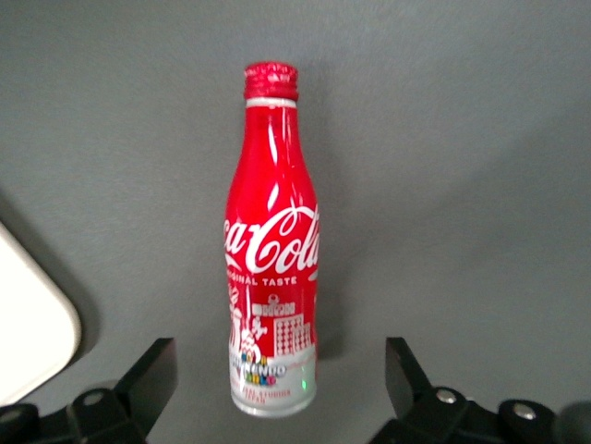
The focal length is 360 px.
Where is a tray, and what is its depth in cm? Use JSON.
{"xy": [32, 324], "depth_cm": 23.3}
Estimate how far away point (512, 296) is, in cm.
23.4
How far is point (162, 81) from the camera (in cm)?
20.9
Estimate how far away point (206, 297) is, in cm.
23.3
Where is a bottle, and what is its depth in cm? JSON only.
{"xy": [271, 250], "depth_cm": 17.5}
